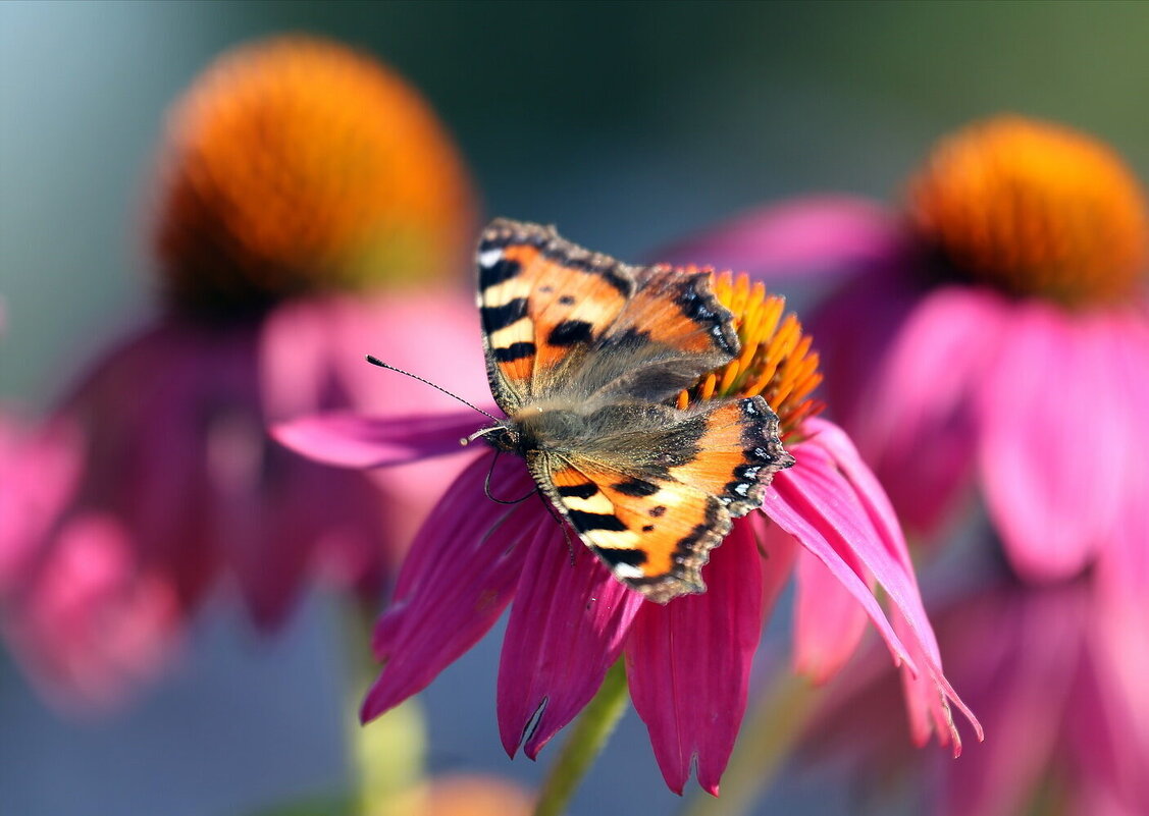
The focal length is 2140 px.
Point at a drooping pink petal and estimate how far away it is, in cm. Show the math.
Pixel: (874, 551)
Opposite edges: (808, 425), (958, 751)
Size in pixels = √((958 - 808)² + (751 - 425)²) = 359 px
True size ≈ 4.0 cm
Depth = focal length × true size / size in pixels = 2140 × 4.0 / 359 = 23.8 cm
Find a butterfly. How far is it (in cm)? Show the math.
Pixel: (622, 401)
Opposite edges: (505, 219), (704, 588)
Size in pixels = √((704 - 505)² + (588 - 219)²) = 419 px
True size ≈ 5.0 cm
Depth = focal length × true size / size in pixels = 2140 × 5.0 / 419 = 25.5 cm
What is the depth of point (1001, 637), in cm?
35.3
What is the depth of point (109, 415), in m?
0.363
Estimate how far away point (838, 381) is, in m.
0.321
